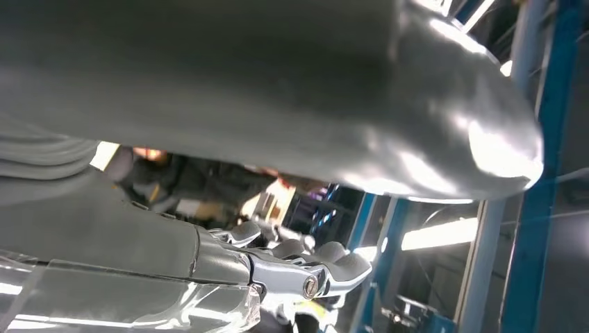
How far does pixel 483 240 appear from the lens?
231.4cm

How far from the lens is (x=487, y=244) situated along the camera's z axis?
7.532ft

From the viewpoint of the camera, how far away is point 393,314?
2.03 meters
